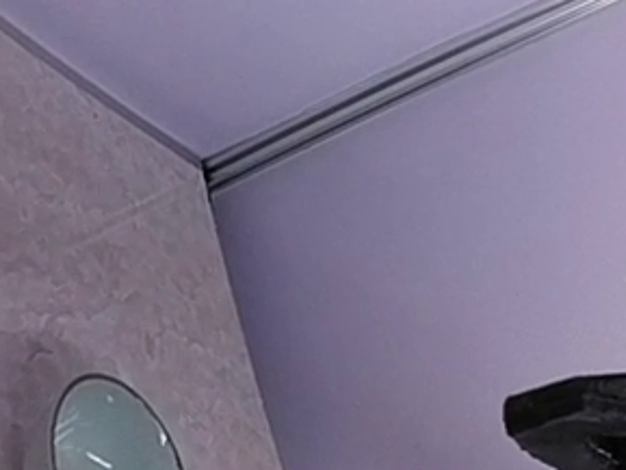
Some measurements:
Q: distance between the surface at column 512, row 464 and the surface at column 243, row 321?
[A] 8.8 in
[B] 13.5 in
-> [B] 13.5 in
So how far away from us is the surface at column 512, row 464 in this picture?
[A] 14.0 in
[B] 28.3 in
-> [B] 28.3 in
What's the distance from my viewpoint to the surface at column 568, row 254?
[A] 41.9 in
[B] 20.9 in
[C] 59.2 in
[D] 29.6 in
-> [D] 29.6 in
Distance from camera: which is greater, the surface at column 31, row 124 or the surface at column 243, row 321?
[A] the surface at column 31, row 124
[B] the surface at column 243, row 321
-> [B] the surface at column 243, row 321
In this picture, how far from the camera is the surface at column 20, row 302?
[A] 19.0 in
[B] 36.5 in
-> [A] 19.0 in
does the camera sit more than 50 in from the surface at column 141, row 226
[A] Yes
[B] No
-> [B] No
